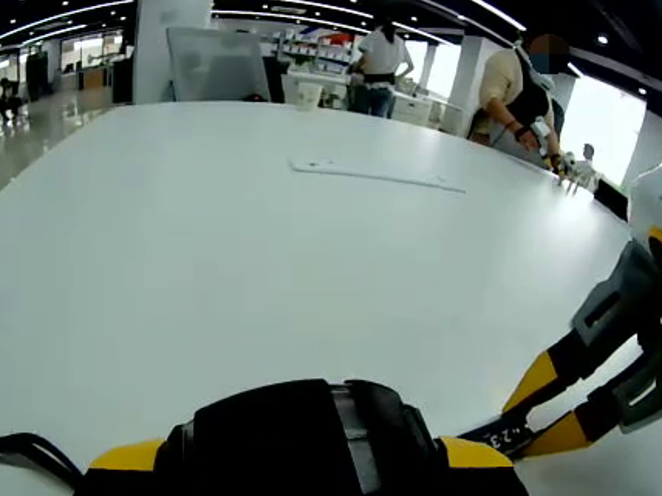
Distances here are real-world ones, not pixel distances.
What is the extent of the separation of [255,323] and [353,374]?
71mm

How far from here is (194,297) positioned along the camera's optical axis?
0.214 meters

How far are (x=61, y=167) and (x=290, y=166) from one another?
0.372 metres

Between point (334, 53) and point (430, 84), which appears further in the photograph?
point (430, 84)

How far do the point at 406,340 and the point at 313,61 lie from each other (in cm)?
585.2

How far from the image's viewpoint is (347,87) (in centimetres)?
282.1

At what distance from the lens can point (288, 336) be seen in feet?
0.669

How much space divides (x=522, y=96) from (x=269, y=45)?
5.396 metres

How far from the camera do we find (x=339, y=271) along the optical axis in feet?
0.896

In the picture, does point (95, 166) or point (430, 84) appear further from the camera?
point (430, 84)

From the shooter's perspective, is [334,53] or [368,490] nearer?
[368,490]

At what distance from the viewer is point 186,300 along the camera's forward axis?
210 mm

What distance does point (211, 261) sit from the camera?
252mm

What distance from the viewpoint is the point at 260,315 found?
213 mm

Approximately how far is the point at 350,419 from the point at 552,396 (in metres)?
0.157

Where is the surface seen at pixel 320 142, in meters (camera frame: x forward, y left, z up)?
(0.619, 0.018, 0.207)

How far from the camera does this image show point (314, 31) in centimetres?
541.9

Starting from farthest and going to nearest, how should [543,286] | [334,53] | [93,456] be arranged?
[334,53]
[543,286]
[93,456]

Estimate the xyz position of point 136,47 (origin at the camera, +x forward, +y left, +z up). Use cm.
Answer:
(337.6, 260.5, 296.4)

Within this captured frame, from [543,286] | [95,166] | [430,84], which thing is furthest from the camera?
[430,84]

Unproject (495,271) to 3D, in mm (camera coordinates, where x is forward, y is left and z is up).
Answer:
(336, -186, -21)

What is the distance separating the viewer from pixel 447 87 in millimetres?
5637

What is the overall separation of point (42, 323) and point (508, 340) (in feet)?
1.194
